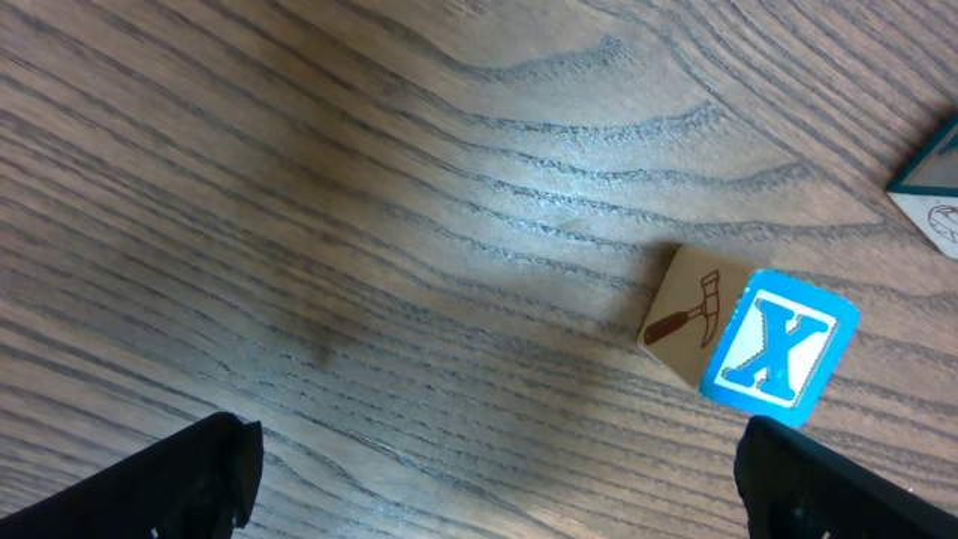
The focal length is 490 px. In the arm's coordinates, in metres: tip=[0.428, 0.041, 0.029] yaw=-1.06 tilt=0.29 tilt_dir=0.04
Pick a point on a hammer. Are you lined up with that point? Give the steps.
Hammer: pixel (666, 327)
Where the gripper would land: (458, 369)
Offset right in the picture ≈ 0.053 m
Offset up in the picture ≈ 0.014 m
Picture right, in the arm's axes = (cos(yaw), sin(yaw)) = (cos(-1.06), sin(-1.06)) = (0.489, -0.872)
Picture up, in the arm's axes = (-sin(yaw), cos(yaw)) = (0.872, 0.489)
Move = offset right × picture right + offset up × picture up = 0.053 × (0.489, -0.872) + 0.014 × (0.872, 0.489) = (0.038, -0.039) m
Goal = tip + move = (0.428, 0.041) + (0.038, -0.039) = (0.466, 0.002) m
Distance to move = √(0.038² + (-0.039)²) = 0.054 m
Lined up (within 0.02 m)? 0.054 ≥ 0.02, so no
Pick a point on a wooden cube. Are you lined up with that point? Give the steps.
Wooden cube: pixel (750, 331)
Where the gripper would land: (458, 369)
Offset right in the picture ≈ 0.061 m
Offset up in the picture ≈ 0.019 m
Picture right, in the arm's axes = (cos(yaw), sin(yaw)) = (cos(-1.06), sin(-1.06)) = (0.489, -0.872)
Picture up, in the arm's axes = (-sin(yaw), cos(yaw)) = (0.872, 0.489)
Move = offset right × picture right + offset up × picture up = 0.061 × (0.489, -0.872) + 0.019 × (0.872, 0.489) = (0.046, -0.044) m
Goal = tip + move = (0.428, 0.041) + (0.046, -0.044) = (0.474, -0.003) m
Distance to move = √(0.046² + (-0.044)²) = 0.064 m
Lined up (within 0.02 m)? 0.064 ≥ 0.02, so no
